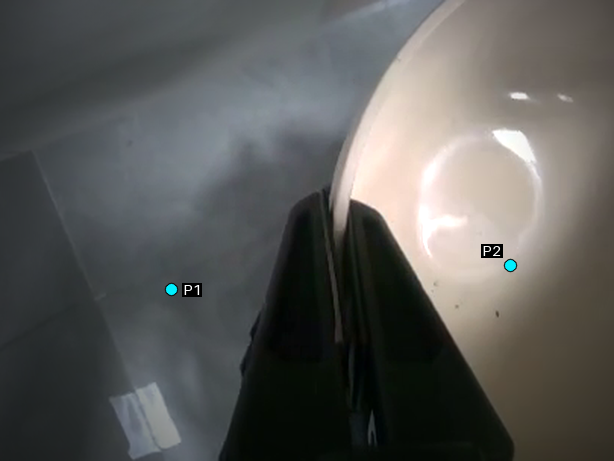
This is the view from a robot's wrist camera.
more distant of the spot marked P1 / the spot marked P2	spot marked P1
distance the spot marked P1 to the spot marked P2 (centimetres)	63.6
